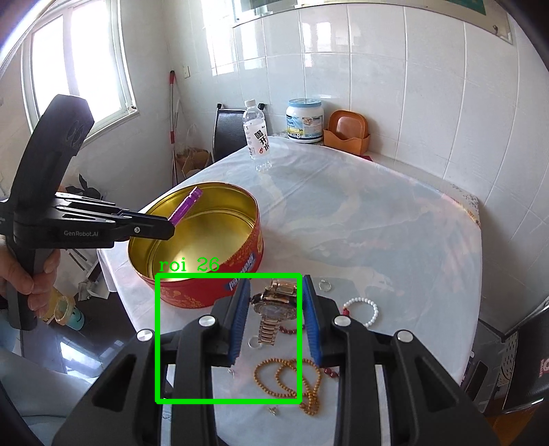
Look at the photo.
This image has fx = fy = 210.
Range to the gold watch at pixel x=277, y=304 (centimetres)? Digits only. 11.4
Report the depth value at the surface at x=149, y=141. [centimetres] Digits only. 130.7
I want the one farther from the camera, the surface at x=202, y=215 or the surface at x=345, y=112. surface at x=345, y=112
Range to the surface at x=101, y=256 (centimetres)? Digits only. 46.7
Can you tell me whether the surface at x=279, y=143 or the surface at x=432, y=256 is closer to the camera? surface at x=432, y=256
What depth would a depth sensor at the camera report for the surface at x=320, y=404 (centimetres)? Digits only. 20.3
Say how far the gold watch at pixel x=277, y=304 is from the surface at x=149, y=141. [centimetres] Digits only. 170.5
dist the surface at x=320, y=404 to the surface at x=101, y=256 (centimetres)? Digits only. 66.3
